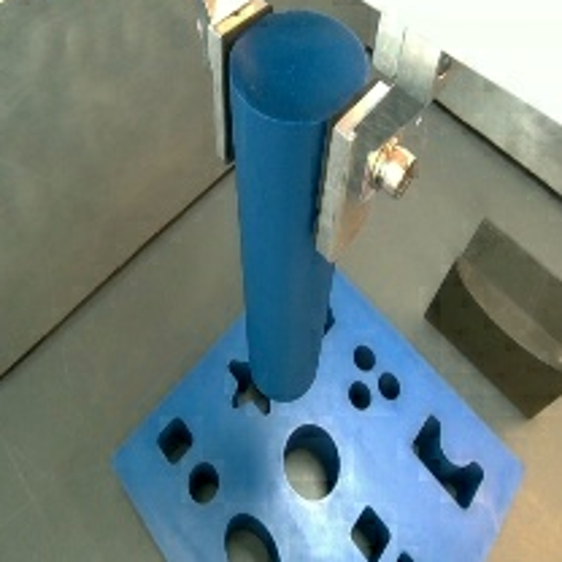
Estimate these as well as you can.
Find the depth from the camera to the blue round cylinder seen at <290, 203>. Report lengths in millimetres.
129 mm.
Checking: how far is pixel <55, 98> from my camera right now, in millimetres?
380 mm.
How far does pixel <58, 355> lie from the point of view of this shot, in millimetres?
395 mm.
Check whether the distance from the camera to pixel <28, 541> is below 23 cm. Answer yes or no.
No.
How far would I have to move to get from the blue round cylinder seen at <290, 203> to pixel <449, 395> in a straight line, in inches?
11.1 in.
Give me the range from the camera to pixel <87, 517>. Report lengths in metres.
0.339 m.
